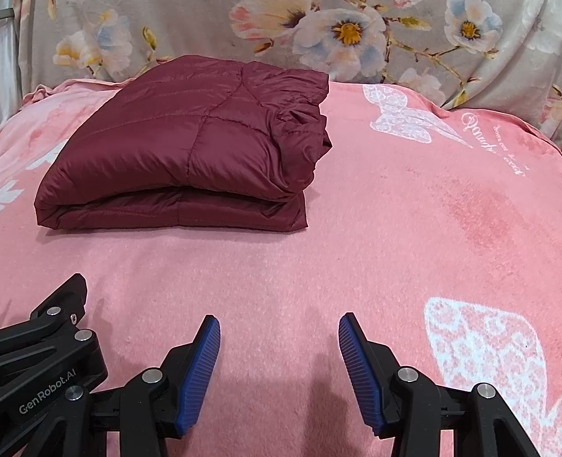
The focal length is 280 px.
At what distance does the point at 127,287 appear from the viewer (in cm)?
15.8

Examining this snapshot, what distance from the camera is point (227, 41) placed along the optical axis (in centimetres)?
52.9

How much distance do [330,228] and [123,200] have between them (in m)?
0.16

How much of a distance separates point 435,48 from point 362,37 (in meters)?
0.17

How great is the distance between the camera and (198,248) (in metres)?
0.19

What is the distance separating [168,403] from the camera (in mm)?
64

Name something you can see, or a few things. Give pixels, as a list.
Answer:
- grey-beige floral cloth (323, 9)

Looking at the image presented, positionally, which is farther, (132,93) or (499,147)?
(499,147)

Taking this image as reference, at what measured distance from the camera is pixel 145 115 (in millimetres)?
201

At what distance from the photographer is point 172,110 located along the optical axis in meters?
0.20

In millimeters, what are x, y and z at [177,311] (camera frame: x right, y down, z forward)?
(-60, 47, 149)

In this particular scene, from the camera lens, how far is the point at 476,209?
247 millimetres

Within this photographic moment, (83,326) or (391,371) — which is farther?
(83,326)

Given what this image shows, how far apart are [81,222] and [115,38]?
635mm

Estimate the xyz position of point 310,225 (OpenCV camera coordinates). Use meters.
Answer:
(0.022, -0.002, 0.213)

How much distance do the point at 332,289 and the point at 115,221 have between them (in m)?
0.17

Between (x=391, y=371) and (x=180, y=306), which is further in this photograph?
(x=180, y=306)

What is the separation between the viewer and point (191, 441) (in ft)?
0.31
